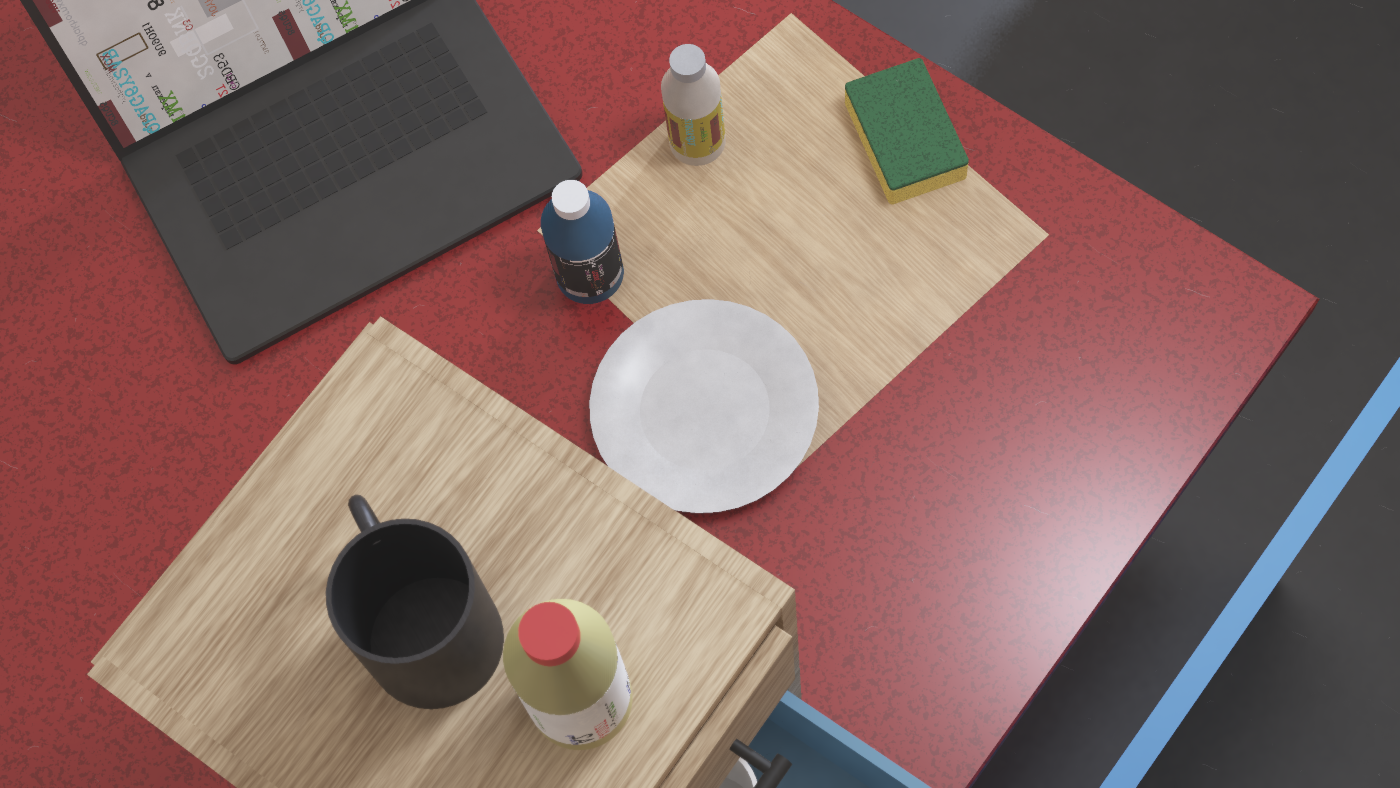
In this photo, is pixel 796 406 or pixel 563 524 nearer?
pixel 563 524

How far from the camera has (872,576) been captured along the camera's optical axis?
1679 millimetres

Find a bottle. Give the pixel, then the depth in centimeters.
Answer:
(582,243), 168.7 centimeters

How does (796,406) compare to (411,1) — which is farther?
(411,1)

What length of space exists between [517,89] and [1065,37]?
99.0cm

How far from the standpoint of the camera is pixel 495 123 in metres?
1.85

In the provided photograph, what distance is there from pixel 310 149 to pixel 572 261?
30.3 centimetres

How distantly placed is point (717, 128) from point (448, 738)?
2.561 feet

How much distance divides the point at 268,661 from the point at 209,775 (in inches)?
20.43

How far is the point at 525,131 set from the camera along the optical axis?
184.1 cm

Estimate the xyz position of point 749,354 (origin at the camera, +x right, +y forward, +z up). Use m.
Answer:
(0.042, 1.751, 0.034)

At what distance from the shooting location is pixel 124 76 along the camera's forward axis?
180.4 centimetres

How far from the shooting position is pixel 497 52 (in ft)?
6.15

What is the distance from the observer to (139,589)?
5.620ft

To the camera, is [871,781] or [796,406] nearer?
[871,781]

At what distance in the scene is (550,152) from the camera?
1.83m

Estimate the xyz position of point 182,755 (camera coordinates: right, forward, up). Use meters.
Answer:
(-0.419, 1.658, -0.293)

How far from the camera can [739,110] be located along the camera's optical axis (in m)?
1.85
